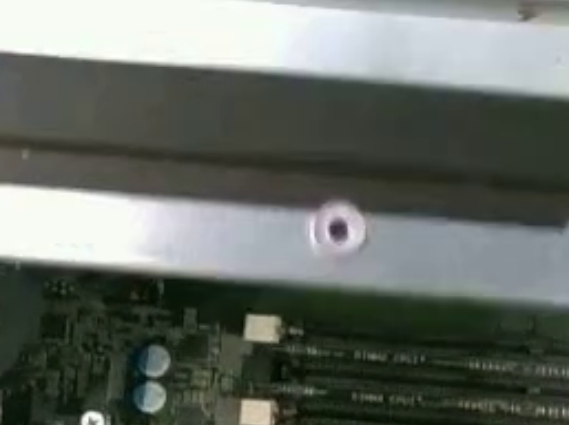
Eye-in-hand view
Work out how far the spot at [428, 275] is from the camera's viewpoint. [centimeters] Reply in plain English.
Roughly 7.9cm from the viewpoint.
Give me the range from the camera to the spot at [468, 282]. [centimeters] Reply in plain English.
7.9cm or so.
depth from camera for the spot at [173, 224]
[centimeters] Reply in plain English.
Around 7.8cm.
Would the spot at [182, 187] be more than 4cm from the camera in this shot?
Yes.
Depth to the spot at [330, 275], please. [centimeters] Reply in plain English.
The spot at [330, 275] sits about 7.9cm away.
